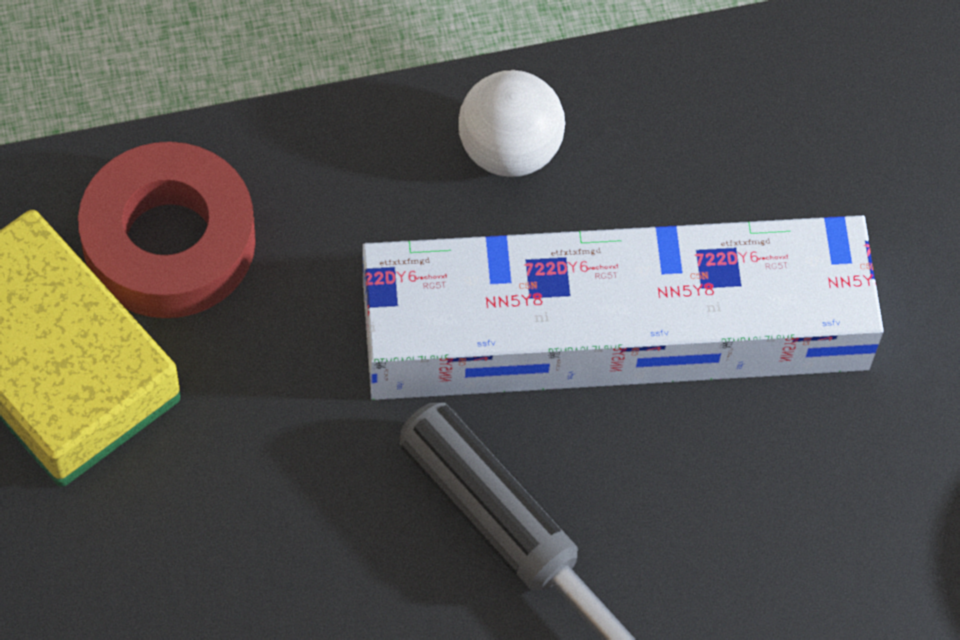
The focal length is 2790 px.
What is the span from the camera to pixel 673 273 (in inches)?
39.74

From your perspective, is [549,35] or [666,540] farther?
[549,35]

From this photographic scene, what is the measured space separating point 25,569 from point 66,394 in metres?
0.064

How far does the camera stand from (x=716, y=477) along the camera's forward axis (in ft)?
3.314

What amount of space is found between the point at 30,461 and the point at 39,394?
0.104 feet

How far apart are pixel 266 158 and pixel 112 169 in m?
0.061

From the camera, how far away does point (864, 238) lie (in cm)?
101.9

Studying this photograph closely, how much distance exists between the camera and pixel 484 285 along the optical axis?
1.005m

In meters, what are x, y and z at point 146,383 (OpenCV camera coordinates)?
(-0.118, 0.023, 0.988)

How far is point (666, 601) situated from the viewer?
98.8 cm

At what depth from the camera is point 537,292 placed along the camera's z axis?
3.294ft

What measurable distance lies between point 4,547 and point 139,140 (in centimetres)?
17.2

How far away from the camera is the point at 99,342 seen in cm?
99.5

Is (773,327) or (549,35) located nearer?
(773,327)

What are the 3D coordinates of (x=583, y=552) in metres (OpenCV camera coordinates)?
(0.037, 0.083, 0.995)

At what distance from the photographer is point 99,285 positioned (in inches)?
39.60

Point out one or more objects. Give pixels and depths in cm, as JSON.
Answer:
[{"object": "screwdriver", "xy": [501, 510], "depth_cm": 97.6}]
